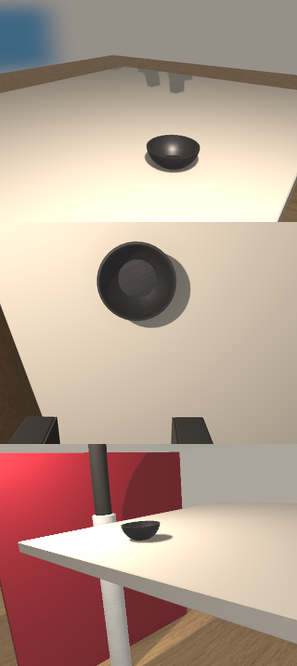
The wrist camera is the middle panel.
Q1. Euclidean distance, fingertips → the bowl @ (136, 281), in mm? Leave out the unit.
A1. 312

